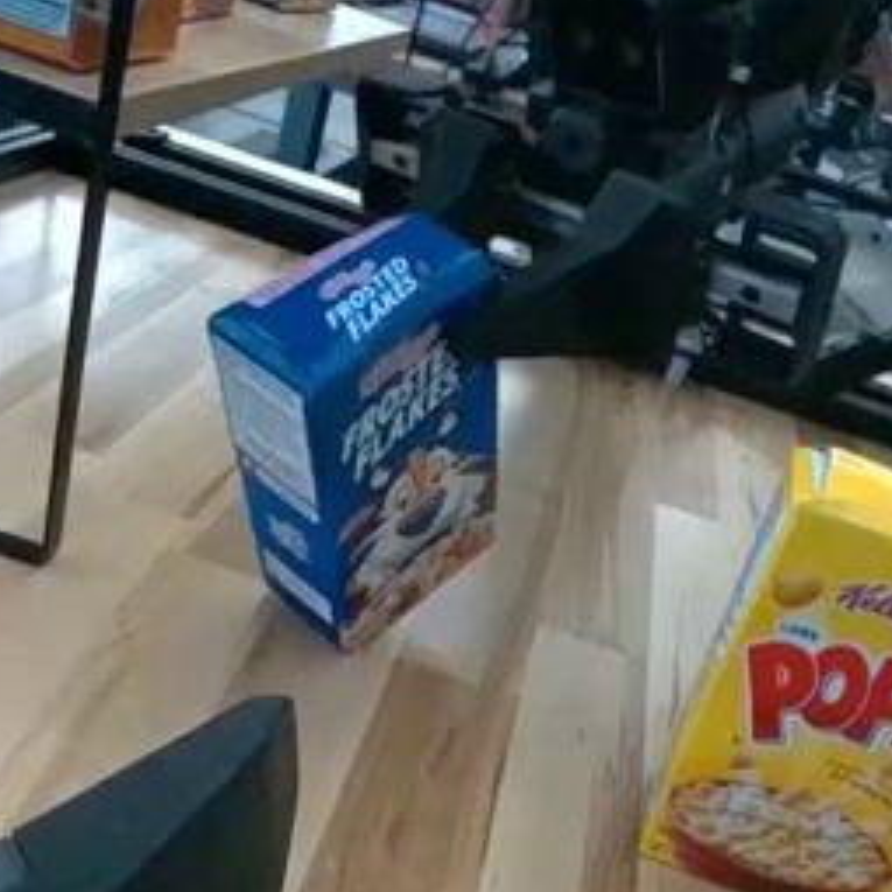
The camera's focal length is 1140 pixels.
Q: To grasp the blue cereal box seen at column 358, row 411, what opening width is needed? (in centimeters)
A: The blue cereal box seen at column 358, row 411: about 8.0 centimeters.
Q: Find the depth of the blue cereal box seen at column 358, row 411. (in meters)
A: It's about 0.305 meters away.
